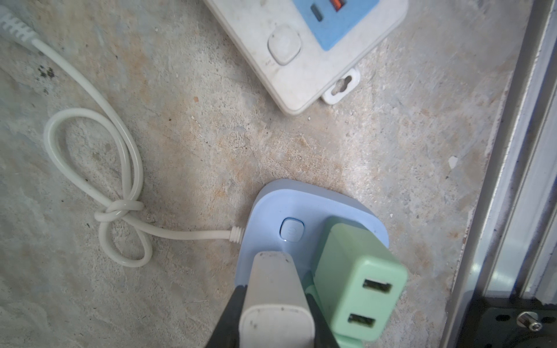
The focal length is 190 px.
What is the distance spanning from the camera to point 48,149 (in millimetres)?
147

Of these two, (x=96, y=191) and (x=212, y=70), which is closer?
(x=212, y=70)

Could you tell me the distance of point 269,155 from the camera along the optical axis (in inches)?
5.77

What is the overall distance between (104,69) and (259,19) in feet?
0.376

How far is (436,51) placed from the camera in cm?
12.6

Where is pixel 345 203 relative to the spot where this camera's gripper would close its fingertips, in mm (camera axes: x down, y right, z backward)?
(-38, 46, -26)

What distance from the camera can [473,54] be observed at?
0.411 feet

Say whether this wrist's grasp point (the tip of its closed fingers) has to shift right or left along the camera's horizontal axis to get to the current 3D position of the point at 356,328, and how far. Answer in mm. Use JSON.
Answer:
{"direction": "right", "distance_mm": 40}

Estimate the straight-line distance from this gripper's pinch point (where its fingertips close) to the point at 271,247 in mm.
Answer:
32

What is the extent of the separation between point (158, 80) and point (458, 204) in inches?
9.48

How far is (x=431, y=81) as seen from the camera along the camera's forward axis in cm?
13.0

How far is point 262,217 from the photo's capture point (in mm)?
121

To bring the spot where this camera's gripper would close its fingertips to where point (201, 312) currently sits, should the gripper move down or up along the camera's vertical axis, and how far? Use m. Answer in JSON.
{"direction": "down", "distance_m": 0.067}

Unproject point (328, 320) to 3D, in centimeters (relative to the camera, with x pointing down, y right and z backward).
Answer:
(6.2, 2.8, -9.3)

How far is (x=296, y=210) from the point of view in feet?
0.393

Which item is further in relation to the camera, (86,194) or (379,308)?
(86,194)

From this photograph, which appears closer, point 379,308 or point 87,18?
point 379,308

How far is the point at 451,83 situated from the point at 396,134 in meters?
0.044

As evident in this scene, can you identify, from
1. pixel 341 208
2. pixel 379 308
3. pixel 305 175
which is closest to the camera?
pixel 379 308

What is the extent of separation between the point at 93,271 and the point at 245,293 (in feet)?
0.614

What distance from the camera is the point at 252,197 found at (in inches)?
6.13

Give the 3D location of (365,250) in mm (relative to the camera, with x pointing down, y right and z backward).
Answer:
(28, 42, -86)

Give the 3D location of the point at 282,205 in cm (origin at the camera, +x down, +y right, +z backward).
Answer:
(1.4, 0.7, -11.9)

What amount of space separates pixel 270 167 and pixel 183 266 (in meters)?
0.115

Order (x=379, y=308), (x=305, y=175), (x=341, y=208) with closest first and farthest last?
(x=379, y=308)
(x=341, y=208)
(x=305, y=175)

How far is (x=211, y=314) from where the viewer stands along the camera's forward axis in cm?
18.7

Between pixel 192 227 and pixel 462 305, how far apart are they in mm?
244
